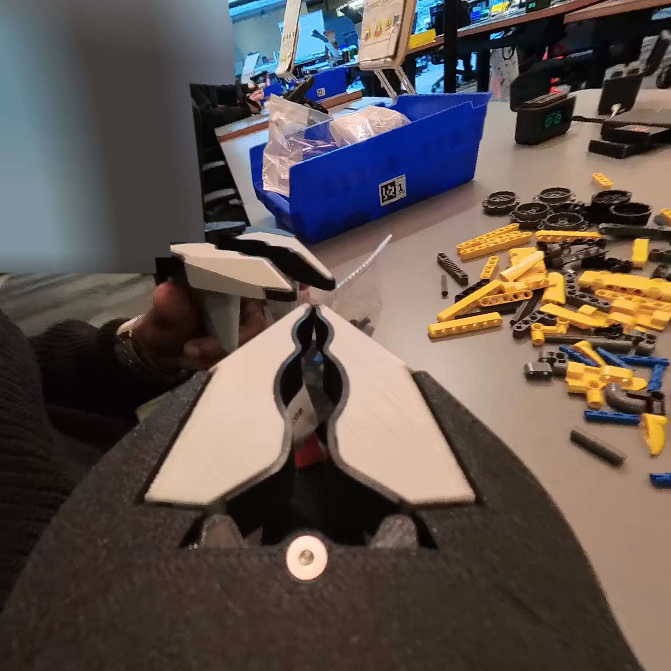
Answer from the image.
Measured in 3D, the distance from pixel x=351, y=466 to pixel x=207, y=391 is 42 mm.
Straight-line distance, pixel x=556, y=397 to pixel x=476, y=7: 6484 mm.
The range from the camera to pixel x=476, y=7 is 4729 mm.
The segment joining pixel x=258, y=244 and pixel x=607, y=342 has a length of 233 mm.
